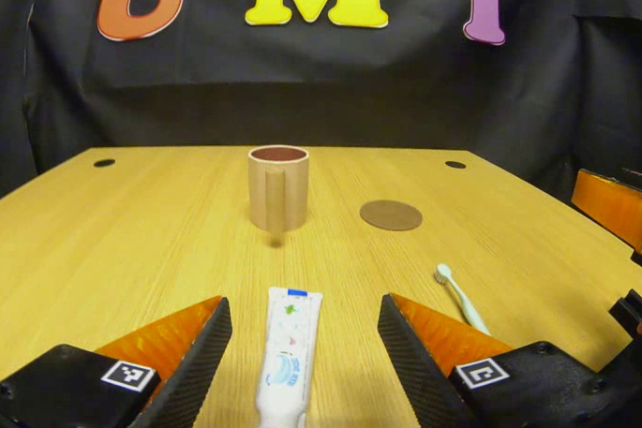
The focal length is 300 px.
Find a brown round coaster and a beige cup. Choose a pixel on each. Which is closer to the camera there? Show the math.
Brown round coaster: pixel (391, 214), depth ≈ 39.1 cm
Beige cup: pixel (278, 163), depth ≈ 31.8 cm
Compare the depths: 31.8 < 39.1
Answer: beige cup
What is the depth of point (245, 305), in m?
0.230
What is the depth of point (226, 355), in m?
0.178
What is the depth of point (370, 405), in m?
0.138
